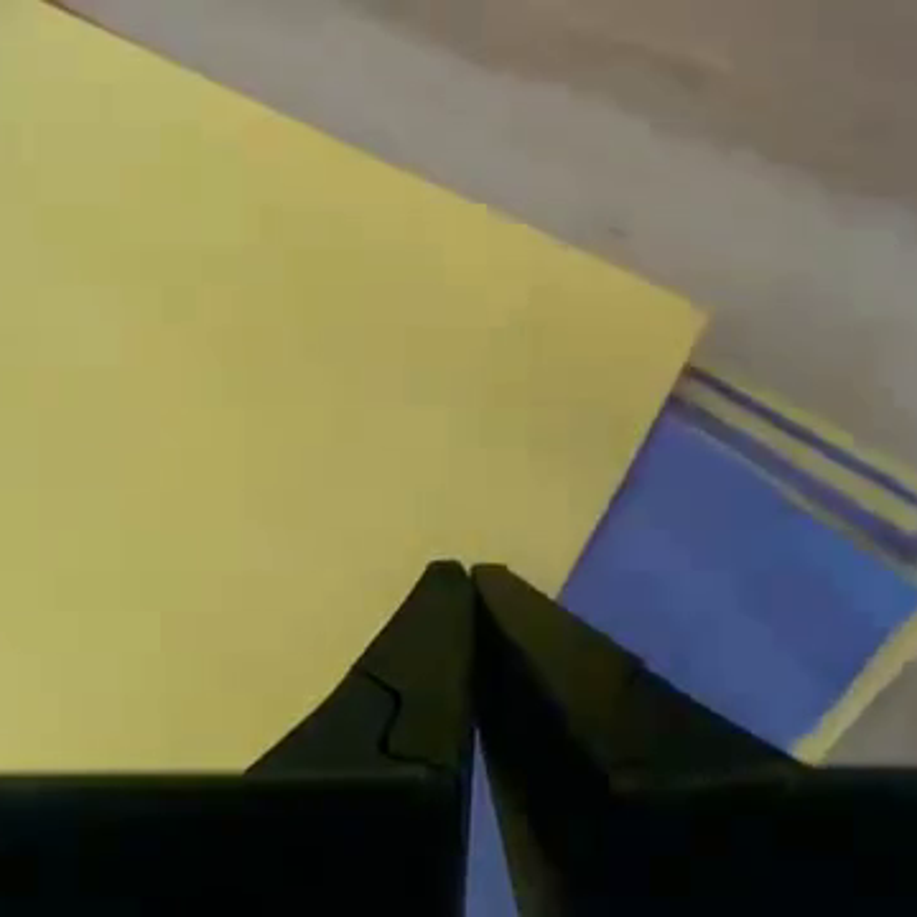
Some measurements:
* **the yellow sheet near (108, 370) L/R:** left
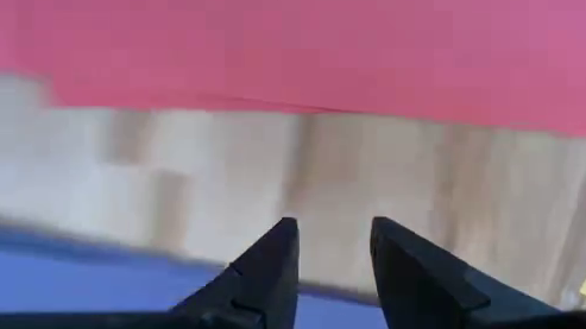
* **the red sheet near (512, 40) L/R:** right
